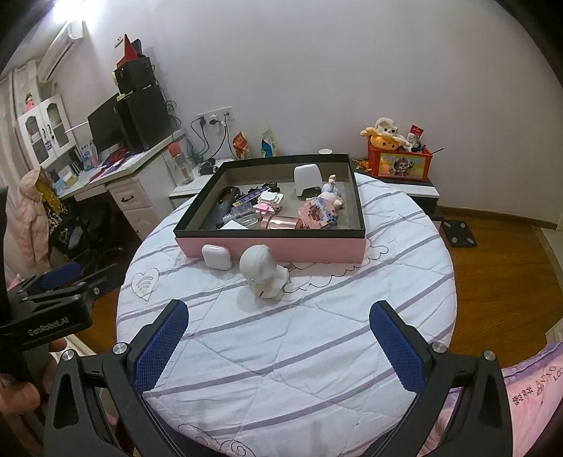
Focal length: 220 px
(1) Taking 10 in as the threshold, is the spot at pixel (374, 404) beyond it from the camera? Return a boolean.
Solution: false
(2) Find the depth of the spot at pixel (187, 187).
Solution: about 115.1 cm
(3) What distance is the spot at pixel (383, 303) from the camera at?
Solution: about 9.7 cm
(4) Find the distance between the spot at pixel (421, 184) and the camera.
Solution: about 90.6 cm
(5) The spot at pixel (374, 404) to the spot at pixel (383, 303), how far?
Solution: about 14.6 cm
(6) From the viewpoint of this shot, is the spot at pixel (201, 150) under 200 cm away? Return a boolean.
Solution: true
